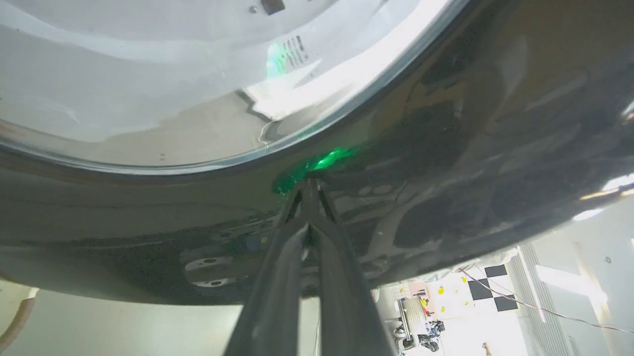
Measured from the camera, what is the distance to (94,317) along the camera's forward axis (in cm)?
43.1

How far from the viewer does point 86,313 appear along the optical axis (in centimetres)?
42.1
